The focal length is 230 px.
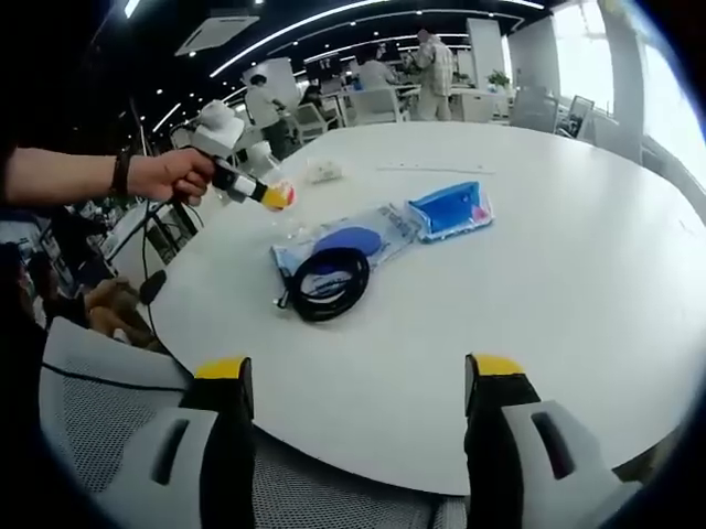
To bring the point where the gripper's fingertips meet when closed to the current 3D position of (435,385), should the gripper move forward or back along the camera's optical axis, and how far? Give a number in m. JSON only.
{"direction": "forward", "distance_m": 0.057}

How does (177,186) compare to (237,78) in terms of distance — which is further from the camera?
(237,78)

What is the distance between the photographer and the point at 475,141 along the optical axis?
61.4 centimetres

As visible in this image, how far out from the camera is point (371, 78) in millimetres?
2138

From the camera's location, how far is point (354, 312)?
0.27 meters

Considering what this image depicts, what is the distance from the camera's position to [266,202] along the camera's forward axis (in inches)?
12.16

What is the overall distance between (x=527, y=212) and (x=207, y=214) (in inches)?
84.58

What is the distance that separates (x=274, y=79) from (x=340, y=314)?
552.3 centimetres

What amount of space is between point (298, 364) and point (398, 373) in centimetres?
10.7

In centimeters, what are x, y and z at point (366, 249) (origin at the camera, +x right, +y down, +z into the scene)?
(1.4, -1.6, 32.4)

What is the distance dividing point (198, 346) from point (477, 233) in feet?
1.48

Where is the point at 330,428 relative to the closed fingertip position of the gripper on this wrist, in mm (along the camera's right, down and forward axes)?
(-35, 99, 46)

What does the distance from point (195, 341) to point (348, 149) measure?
2.388 feet

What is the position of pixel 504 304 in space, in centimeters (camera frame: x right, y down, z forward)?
(16.7, 5.0, 22.3)

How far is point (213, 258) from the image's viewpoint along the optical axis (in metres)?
0.43

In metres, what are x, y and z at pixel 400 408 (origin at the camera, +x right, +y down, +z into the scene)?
(0.040, 0.132, 0.176)

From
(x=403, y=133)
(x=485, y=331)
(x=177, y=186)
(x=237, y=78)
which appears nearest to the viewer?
(x=485, y=331)

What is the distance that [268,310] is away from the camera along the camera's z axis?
0.972 ft

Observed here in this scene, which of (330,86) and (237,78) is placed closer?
(330,86)

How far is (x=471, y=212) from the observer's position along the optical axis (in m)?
0.34

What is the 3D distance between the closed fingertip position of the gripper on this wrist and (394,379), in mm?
94

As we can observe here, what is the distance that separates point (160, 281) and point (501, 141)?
1067 mm

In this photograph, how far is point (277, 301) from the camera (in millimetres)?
287

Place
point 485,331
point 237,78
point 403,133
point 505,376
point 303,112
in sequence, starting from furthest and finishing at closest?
point 237,78 → point 303,112 → point 403,133 → point 485,331 → point 505,376

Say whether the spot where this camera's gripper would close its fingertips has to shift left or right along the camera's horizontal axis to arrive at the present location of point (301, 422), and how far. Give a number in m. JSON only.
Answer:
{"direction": "left", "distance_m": 0.064}

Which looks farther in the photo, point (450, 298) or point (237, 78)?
point (237, 78)

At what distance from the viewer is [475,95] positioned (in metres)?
1.97
